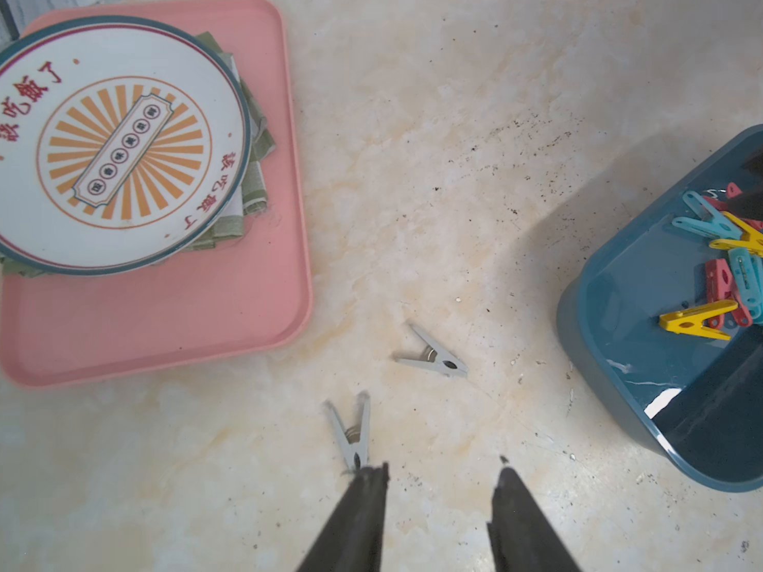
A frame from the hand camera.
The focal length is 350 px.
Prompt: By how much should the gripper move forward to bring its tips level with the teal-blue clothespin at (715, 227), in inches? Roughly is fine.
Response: 9

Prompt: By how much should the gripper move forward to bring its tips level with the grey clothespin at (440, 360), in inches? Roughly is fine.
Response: 6

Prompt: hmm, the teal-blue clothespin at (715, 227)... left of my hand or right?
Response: right

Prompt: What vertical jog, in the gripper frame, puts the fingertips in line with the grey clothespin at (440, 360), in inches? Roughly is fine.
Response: down 3

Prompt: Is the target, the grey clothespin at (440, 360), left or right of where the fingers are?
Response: right

